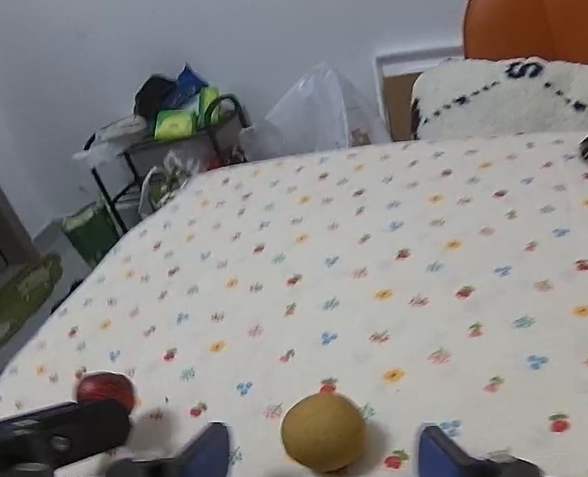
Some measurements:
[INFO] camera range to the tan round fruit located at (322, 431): 15.3 cm
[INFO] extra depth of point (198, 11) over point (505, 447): 149.0 cm
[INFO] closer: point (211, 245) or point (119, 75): point (211, 245)
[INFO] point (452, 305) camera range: 21.2 cm
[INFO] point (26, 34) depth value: 191.8 cm
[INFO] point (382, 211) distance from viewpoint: 29.5 cm
